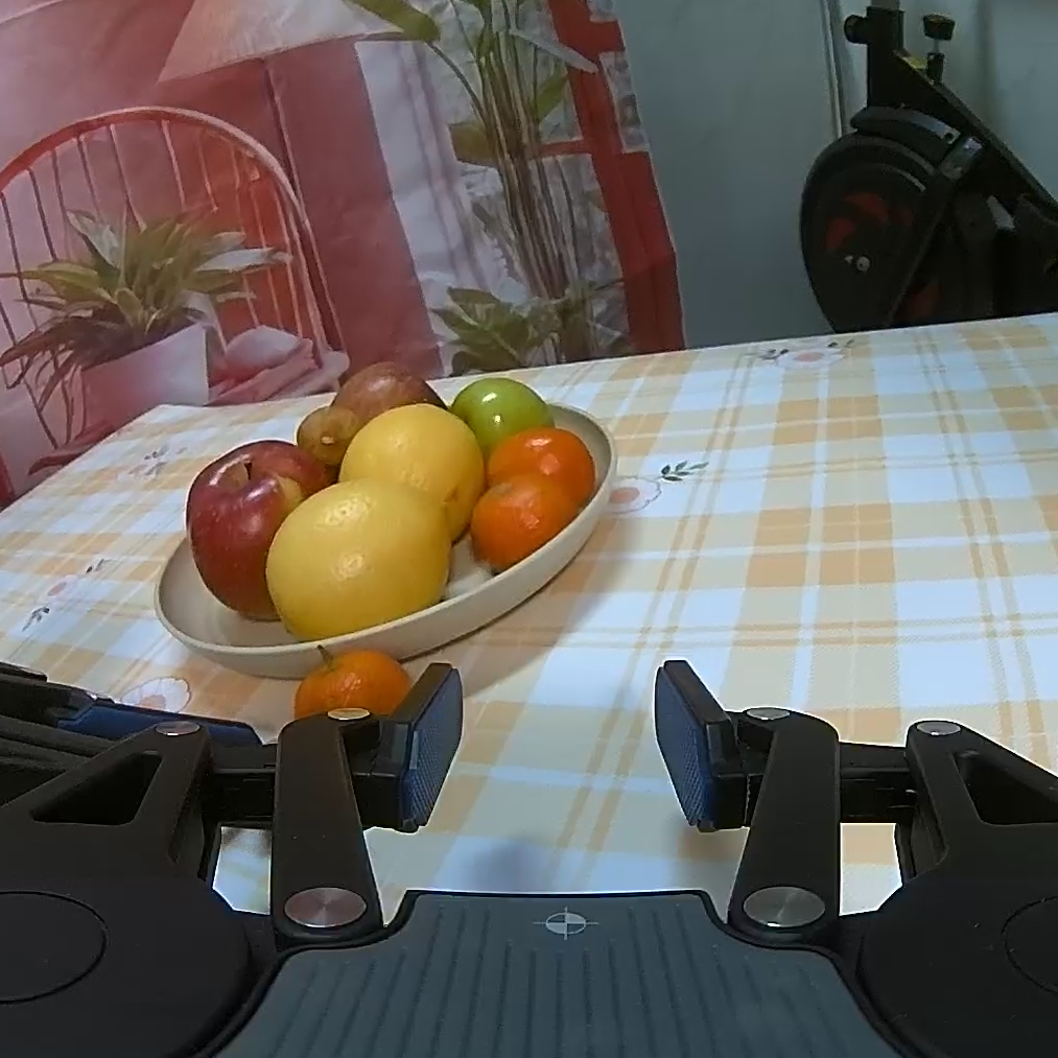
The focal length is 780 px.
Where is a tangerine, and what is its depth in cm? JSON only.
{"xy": [519, 513], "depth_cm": 26.2}
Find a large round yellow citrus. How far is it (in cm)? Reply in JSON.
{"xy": [362, 556], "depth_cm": 22.9}
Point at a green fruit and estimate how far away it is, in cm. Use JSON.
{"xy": [496, 409], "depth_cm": 32.2}
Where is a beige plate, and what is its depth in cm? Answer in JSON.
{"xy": [485, 607], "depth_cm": 23.7}
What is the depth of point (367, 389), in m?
0.34
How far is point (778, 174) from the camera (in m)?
1.45
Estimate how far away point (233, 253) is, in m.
0.75
